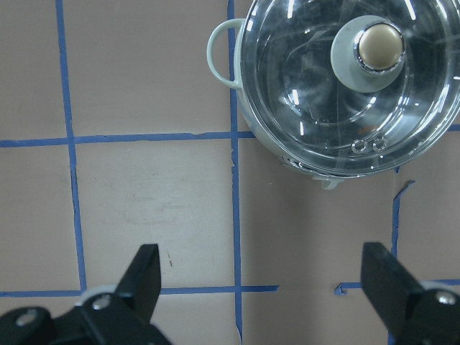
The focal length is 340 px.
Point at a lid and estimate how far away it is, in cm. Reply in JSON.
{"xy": [352, 82], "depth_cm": 30.7}
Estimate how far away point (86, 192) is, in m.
0.50
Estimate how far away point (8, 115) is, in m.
0.48
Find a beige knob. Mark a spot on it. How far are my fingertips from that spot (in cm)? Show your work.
Where the fingertips would meet: at (260, 252), depth: about 15.9 cm
Beige knob: at (381, 46), depth: about 28.3 cm
Forward = object depth - fingertip depth = 28.3 - 15.9 = 12.4 cm
Right of the fingertips: about 11.1 cm
Down from the fingertips: about -14.4 cm
Total distance = sqrt(forward^2 + right^2 + down^2) = sqrt(12.4^2 + 11.1^2 + (-14.4)^2) = 22.0 cm
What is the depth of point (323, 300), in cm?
51.5
